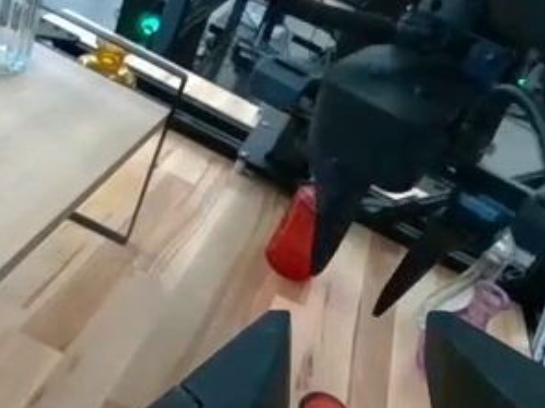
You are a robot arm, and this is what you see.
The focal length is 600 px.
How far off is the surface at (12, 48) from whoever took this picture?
436 millimetres from the camera.
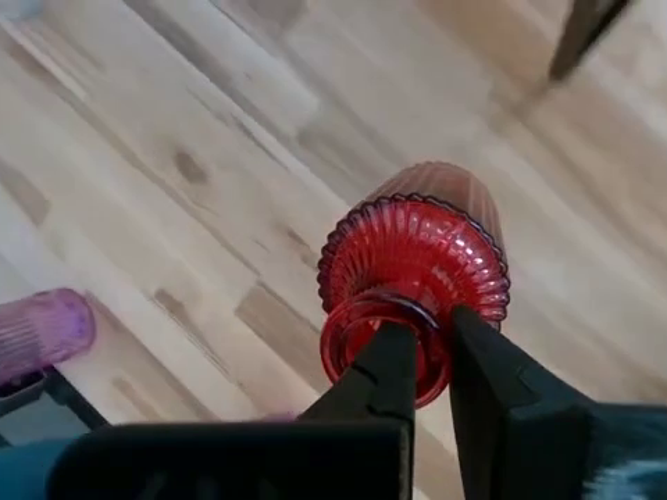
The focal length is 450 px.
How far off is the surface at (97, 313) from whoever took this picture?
432 millimetres from the camera.
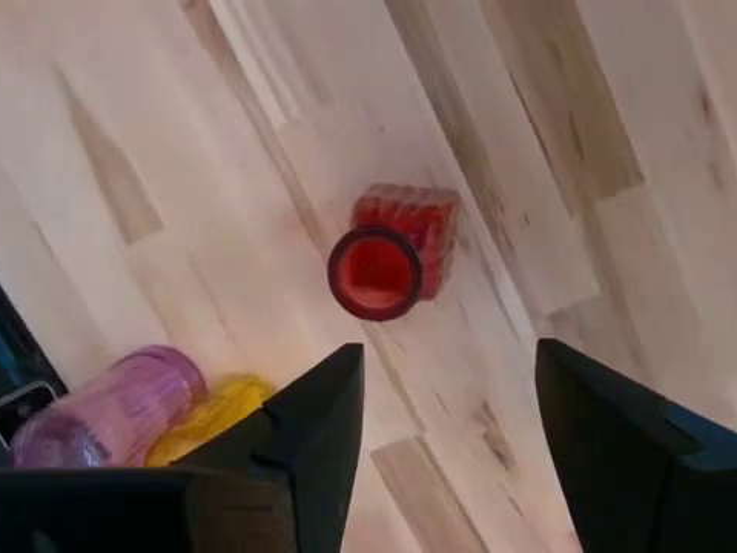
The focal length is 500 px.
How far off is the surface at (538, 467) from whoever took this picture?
312 millimetres from the camera.
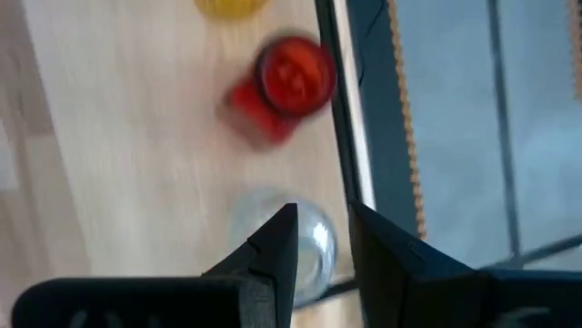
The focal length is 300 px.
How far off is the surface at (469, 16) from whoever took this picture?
1433 millimetres from the camera.
